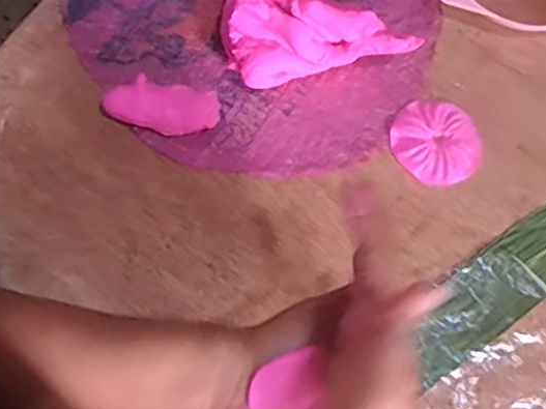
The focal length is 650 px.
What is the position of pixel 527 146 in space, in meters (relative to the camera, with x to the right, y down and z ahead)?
(0.219, -0.052, 0.585)

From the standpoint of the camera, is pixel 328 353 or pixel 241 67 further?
pixel 241 67

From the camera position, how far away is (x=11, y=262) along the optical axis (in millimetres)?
492

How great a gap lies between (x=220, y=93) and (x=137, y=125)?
0.259 feet

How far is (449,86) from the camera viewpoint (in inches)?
23.20

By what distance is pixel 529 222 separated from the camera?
0.563 metres

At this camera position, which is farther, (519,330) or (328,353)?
(519,330)

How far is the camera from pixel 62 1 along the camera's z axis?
565 mm

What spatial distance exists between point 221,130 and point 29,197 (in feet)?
0.550

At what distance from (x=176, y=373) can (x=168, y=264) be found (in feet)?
0.432

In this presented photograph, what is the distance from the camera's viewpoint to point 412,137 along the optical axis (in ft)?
1.860

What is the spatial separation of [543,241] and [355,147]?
169 millimetres

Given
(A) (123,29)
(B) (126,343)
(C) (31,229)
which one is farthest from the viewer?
(A) (123,29)

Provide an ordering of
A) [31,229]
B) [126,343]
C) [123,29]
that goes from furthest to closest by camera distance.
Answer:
1. [123,29]
2. [31,229]
3. [126,343]

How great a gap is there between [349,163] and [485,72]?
6.22 inches

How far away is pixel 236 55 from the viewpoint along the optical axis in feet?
1.732

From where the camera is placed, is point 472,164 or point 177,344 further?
point 472,164

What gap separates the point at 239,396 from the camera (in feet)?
1.324

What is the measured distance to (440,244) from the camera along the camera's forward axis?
1.792 ft

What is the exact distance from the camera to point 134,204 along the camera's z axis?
52.5 cm

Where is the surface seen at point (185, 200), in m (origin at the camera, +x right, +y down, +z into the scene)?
(-0.073, -0.004, 0.531)

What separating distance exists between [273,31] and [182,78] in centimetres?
8.9

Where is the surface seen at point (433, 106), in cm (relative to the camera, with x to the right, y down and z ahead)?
(13.9, -8.7, 57.9)
